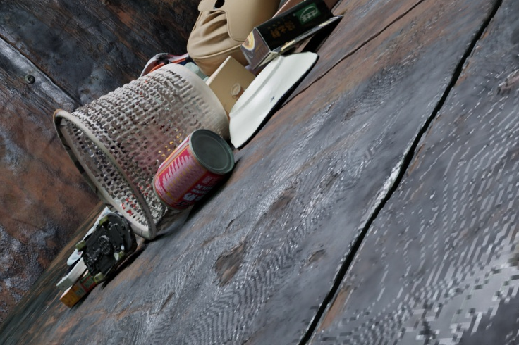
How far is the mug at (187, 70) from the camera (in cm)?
117.6
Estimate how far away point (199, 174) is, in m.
0.766
